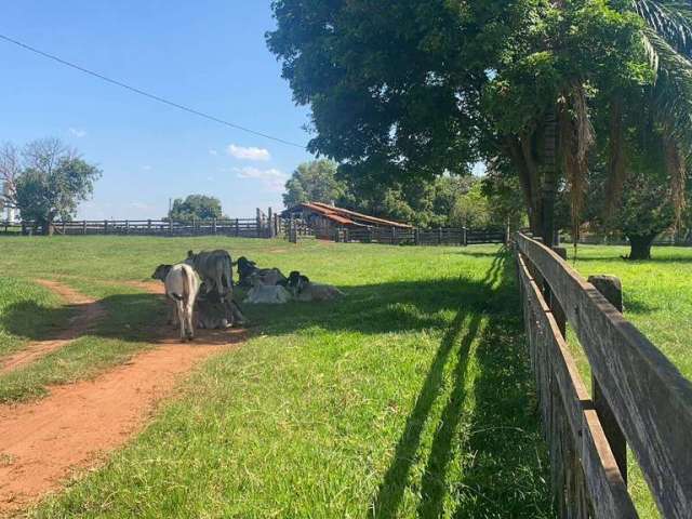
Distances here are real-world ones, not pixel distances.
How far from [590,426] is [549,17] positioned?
33.9ft

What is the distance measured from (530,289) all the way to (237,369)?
3.43 metres

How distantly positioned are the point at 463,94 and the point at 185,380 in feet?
30.6

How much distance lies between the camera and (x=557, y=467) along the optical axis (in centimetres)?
343

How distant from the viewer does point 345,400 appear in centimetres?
546

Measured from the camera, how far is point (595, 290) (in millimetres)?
2352

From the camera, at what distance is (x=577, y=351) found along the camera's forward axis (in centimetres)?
776

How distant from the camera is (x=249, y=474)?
154 inches

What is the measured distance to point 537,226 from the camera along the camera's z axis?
1314 cm

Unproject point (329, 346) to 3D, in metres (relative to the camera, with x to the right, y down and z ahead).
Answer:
(-0.23, 1.18, 7.97)

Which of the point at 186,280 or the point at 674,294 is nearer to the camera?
the point at 186,280

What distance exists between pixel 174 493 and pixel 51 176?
5688cm

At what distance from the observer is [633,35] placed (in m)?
9.99

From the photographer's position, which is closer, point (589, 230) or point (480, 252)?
point (589, 230)

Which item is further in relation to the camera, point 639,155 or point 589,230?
point 589,230

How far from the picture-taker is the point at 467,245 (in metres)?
44.7

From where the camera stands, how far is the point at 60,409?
19.3 ft

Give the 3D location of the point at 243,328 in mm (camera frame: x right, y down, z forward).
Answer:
(-1841, 1237, 10625)

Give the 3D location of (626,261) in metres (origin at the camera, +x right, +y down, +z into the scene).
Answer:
(12.29, 0.07, 25.84)

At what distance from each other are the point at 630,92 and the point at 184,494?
11.2m

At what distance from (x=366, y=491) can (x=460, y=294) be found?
911 centimetres

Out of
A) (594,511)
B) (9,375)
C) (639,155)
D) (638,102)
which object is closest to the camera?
(594,511)

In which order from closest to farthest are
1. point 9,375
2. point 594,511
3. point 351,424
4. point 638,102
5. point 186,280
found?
1. point 594,511
2. point 351,424
3. point 9,375
4. point 186,280
5. point 638,102
